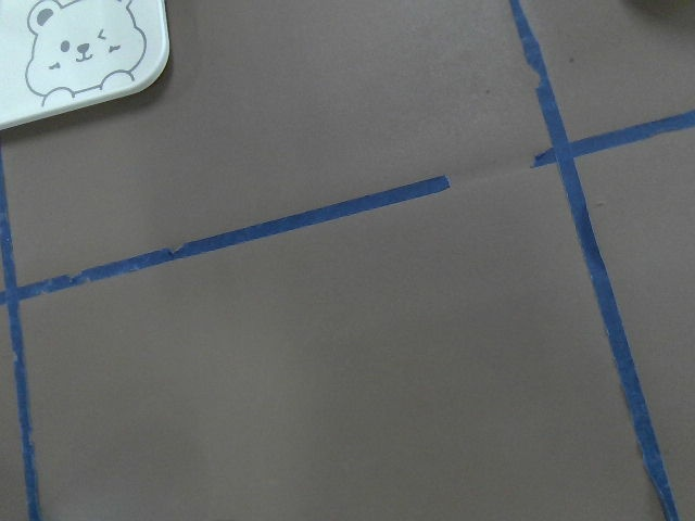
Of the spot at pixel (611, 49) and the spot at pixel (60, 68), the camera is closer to the spot at pixel (611, 49).
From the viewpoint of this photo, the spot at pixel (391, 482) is 30.8 centimetres away.
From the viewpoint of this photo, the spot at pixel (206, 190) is 35.3 centimetres away.
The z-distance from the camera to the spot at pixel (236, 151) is 35.3 centimetres.
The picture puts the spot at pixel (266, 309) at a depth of 33.5 centimetres.
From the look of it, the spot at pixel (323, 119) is 34.5 centimetres from the camera.
